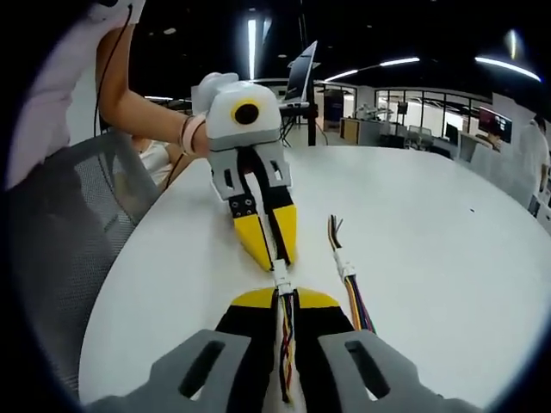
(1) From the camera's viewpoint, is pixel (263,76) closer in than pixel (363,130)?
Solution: No.
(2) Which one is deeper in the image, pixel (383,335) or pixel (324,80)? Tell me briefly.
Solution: Between pixel (324,80) and pixel (383,335), the object deeper in the scene is pixel (324,80).
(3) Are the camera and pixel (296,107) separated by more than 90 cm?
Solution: No.
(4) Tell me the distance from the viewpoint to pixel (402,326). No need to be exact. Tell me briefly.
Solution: The distance between the lens and pixel (402,326) is 9 cm.
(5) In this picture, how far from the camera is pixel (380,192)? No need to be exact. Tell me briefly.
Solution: In camera coordinates, pixel (380,192) has a depth of 28 cm.
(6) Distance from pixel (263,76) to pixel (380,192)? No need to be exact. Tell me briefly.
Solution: Taking depth into account, pixel (380,192) and pixel (263,76) are 645 cm apart.
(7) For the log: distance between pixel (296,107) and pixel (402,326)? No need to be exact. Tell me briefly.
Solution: The actual distance between pixel (296,107) and pixel (402,326) is close to 60 cm.
